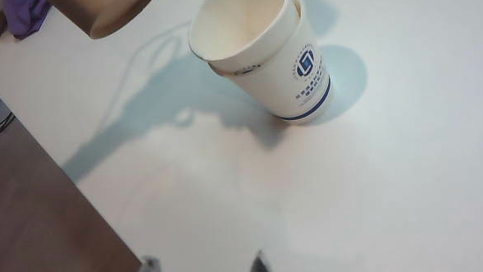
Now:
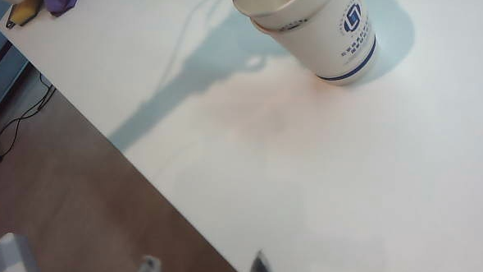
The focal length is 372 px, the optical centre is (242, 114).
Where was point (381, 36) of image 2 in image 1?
[336, 79]
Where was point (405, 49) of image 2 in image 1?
[359, 91]
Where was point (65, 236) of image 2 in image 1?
[23, 265]
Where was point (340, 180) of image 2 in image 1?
[297, 220]
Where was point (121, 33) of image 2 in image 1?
[85, 60]
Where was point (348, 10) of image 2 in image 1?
[301, 56]
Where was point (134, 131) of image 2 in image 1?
[92, 163]
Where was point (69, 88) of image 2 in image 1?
[28, 115]
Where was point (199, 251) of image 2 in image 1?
out of view
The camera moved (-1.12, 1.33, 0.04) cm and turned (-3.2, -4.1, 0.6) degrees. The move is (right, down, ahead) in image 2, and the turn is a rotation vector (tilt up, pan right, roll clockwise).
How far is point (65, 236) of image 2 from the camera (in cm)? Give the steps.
Match in image 1: (23, 265)
Lens distortion: small
With the camera's turn undone = (23, 265) rotated by (3.2, 4.1, -0.6) degrees = (63, 238)
Disparity in x = 63 - 65 = -2 px, too small to triangulate
Estimated depth ≈ 169.7 cm
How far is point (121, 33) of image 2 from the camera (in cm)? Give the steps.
Match in image 1: (85, 60)
Lens distortion: small
With the camera's turn undone = (85, 60) rotated by (3.2, 4.1, -0.6) degrees = (114, 42)
Disparity in y = 42 - 33 = 9 px, too small to triangulate
Estimated depth ≈ 57.3 cm
